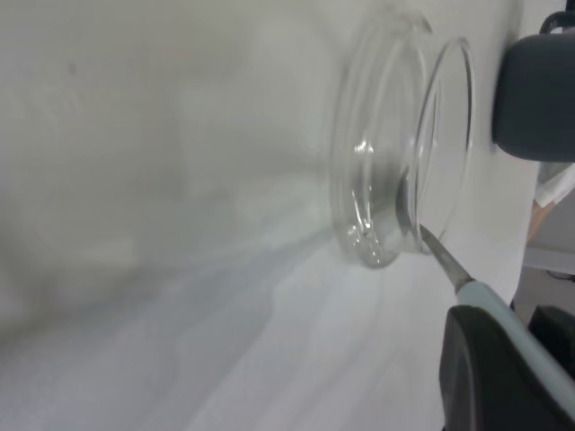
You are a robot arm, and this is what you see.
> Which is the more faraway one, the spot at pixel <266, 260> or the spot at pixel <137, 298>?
the spot at pixel <266, 260>
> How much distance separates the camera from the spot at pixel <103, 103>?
0.098m
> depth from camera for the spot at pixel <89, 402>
0.107m
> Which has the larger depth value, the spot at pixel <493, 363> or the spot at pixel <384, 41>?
the spot at pixel <384, 41>
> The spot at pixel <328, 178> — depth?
0.184m
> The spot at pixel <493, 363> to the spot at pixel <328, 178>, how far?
0.096m
